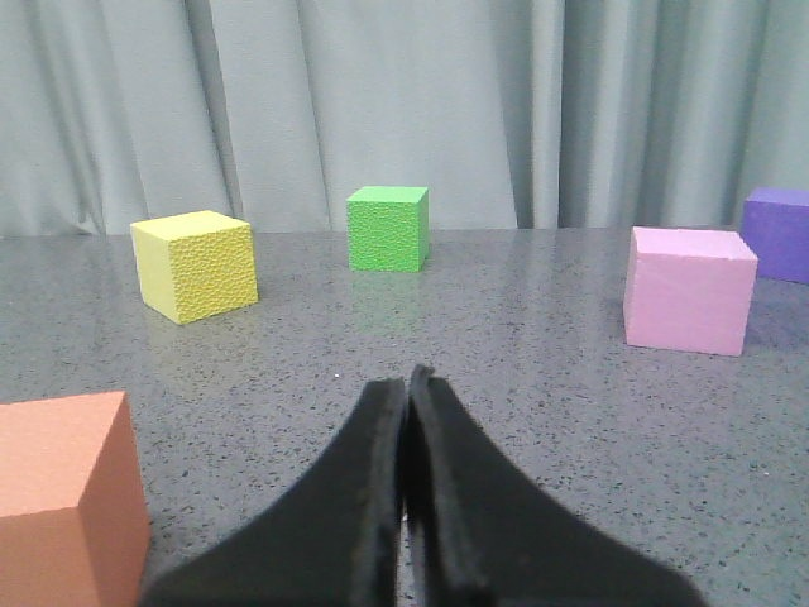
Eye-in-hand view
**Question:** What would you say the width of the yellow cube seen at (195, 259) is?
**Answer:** Approximately 0.081 m

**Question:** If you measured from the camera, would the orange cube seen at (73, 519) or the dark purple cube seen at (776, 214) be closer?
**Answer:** The orange cube

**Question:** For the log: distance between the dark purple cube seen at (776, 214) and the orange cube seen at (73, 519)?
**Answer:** Approximately 0.495 m

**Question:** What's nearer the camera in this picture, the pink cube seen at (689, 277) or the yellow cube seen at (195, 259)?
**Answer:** The pink cube

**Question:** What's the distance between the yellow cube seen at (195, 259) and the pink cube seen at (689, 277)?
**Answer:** Approximately 0.307 m

